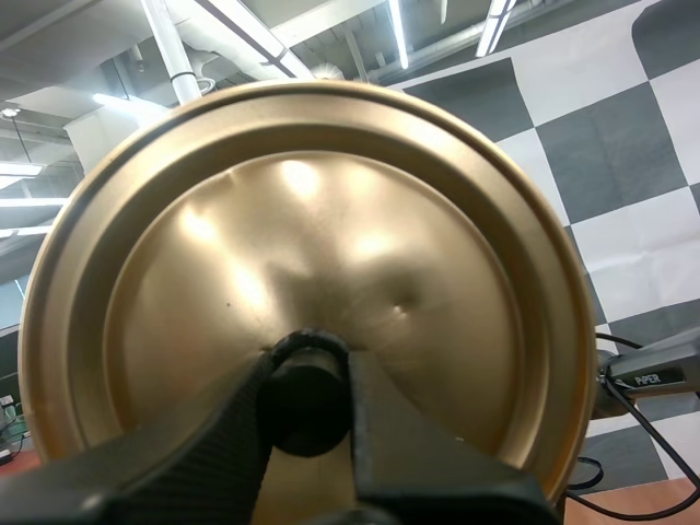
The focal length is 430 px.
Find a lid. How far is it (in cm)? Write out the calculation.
Position in the image: (341, 208)
Edges: (39, 258), (587, 301)
Apparent span = sqrt((587 - 39)^2 + (301 - 258)^2) = 550 px
Real span ≈ 18.2 cm
Distance = focal length * real span / apparent span = 430 * 18.2 / 550 = 14.2 cm
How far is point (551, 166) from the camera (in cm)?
63.1
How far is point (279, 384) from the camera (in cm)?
10.8
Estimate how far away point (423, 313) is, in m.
0.146
